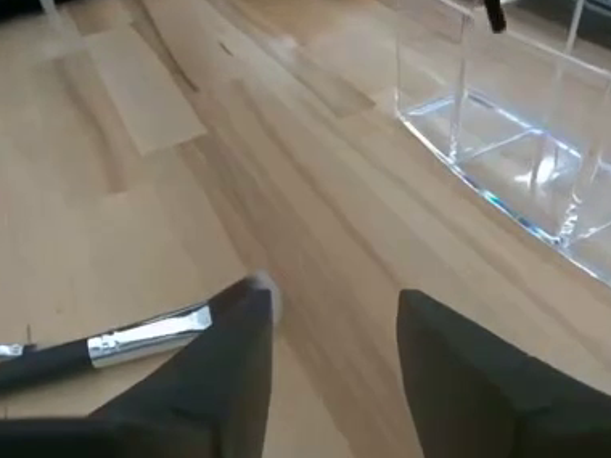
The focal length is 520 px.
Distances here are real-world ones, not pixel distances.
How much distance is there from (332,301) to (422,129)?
0.420ft

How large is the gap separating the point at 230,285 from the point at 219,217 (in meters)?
0.04

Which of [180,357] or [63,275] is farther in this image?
[63,275]

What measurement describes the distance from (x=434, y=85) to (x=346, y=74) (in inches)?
2.27

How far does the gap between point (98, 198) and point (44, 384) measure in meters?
0.11

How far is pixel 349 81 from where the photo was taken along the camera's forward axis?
0.33m

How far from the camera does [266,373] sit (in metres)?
0.09

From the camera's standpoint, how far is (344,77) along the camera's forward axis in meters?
0.34

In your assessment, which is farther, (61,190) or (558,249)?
(61,190)

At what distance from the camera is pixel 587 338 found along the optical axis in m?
0.19

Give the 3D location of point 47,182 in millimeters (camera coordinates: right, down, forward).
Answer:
(-143, -26, 283)

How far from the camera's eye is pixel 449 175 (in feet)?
0.85

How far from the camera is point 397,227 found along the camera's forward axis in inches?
9.29

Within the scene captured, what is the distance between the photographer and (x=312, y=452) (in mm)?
166

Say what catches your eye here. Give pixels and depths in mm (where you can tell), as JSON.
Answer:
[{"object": "silver-ferruled brush", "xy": [71, 352], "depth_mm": 188}, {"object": "clear plastic organizer", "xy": [584, 158]}]

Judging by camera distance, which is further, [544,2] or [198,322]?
[544,2]

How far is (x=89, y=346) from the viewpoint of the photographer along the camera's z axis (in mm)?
189

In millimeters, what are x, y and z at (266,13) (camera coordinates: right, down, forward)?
(-33, -179, 428)
